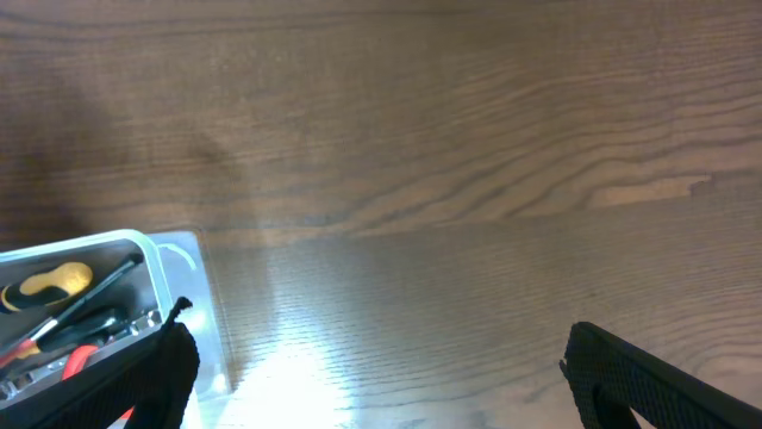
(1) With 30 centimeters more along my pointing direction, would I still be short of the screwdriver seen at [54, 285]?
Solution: No.
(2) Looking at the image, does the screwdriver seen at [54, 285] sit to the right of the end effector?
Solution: No.
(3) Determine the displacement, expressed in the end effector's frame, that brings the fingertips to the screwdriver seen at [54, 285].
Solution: 26.7 centimeters left, 11.3 centimeters down and 18.7 centimeters forward.
